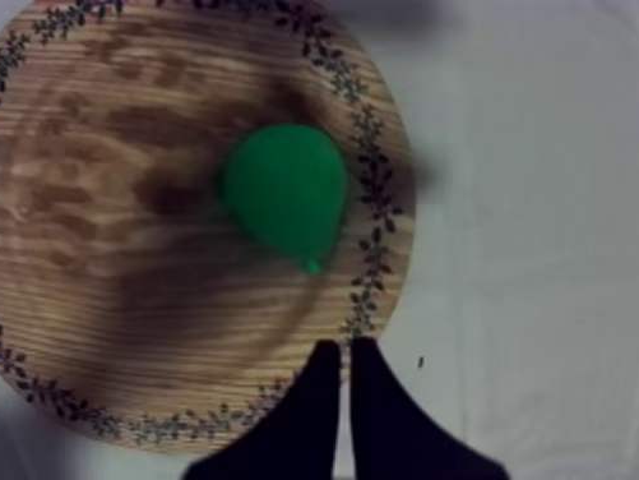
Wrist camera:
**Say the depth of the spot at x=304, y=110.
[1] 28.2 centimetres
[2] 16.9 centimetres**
1

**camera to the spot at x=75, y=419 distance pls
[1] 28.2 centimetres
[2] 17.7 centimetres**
1

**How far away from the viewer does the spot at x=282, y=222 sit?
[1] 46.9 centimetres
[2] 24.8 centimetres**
2

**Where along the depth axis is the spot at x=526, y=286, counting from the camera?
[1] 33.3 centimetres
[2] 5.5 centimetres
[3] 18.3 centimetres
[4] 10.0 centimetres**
1

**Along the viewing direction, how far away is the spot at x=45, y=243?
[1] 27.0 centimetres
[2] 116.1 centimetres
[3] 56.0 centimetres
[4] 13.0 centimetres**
1

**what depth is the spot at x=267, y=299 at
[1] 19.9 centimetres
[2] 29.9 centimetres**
2

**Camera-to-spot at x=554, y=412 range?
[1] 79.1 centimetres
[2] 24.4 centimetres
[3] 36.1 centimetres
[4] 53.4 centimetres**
3

